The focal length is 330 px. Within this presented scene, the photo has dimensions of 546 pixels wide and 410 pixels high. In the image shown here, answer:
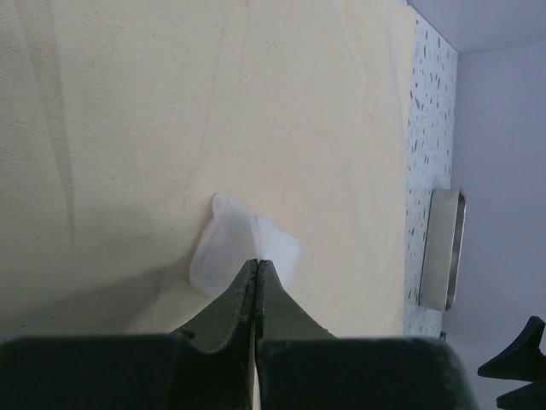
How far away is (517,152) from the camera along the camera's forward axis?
749 mm

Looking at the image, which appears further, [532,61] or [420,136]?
[532,61]

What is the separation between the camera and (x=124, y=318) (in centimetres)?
12.5

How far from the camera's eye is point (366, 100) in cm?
30.0

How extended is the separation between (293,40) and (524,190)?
79.4 cm

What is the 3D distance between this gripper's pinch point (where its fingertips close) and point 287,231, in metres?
0.07

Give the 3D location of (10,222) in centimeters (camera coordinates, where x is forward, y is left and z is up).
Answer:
(9.3, 7.6, -0.4)

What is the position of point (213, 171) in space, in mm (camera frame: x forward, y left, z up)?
(155, 30, 17)

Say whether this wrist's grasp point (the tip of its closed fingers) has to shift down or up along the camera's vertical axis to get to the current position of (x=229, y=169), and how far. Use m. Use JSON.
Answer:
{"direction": "up", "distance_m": 0.043}

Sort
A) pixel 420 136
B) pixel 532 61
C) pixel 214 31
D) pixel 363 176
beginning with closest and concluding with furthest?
1. pixel 214 31
2. pixel 363 176
3. pixel 420 136
4. pixel 532 61

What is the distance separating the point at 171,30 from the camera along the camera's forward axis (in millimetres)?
129

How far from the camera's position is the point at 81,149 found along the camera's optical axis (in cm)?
10.7

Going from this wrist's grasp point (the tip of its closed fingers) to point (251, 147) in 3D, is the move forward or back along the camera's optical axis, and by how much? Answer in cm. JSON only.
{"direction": "forward", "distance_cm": 2.7}

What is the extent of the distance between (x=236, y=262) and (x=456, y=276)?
2.260ft

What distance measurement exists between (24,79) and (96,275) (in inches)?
2.52

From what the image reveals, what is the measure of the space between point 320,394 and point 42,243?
0.338 feet

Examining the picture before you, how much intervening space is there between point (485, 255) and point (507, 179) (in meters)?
0.20

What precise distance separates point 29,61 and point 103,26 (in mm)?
27

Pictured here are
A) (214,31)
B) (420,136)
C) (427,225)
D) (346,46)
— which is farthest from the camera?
(427,225)

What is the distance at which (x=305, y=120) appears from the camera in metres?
0.22

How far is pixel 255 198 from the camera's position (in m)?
0.18

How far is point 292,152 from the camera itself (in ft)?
0.69

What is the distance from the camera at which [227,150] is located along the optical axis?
0.16 meters

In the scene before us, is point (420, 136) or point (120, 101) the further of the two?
point (420, 136)

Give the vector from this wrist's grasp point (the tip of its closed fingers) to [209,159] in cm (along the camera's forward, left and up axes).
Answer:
(0.4, 2.3, 4.7)

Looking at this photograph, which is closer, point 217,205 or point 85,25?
point 85,25

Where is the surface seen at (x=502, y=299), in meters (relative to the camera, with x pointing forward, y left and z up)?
(0.835, -0.570, -0.232)
